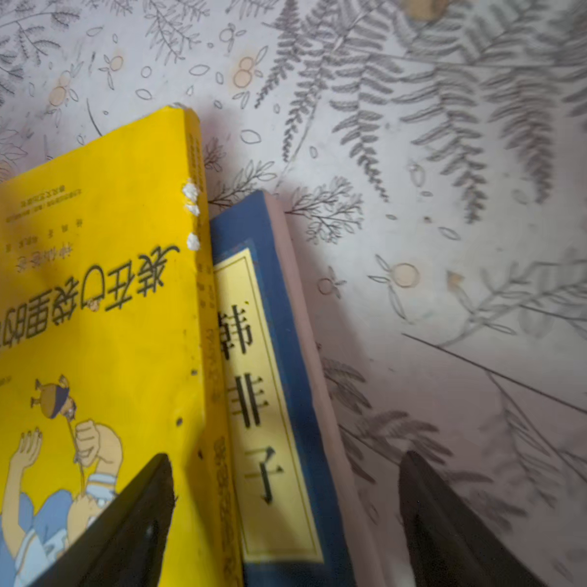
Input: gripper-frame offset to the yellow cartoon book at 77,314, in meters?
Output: Left 0.080 m / up 0.021 m / forward 0.049 m.
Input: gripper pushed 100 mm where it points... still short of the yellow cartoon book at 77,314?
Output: No.
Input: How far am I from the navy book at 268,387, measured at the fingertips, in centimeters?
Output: 2.3 cm.
